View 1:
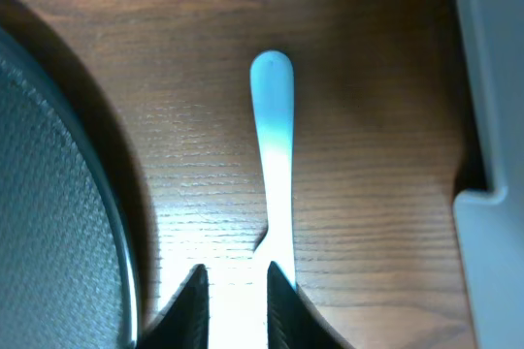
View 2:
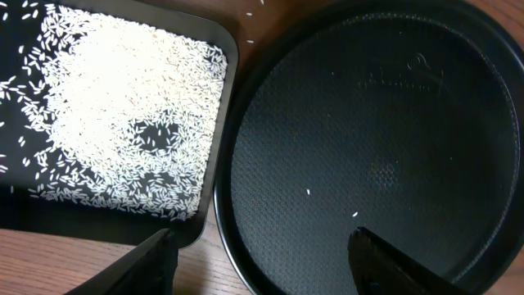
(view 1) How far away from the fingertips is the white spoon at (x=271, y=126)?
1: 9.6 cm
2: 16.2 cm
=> 1: 9.6 cm
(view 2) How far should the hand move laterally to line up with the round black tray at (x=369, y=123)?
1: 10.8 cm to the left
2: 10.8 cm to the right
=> 2: 10.8 cm to the right
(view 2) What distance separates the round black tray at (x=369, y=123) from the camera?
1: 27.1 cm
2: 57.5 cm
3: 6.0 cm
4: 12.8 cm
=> 1: 27.1 cm
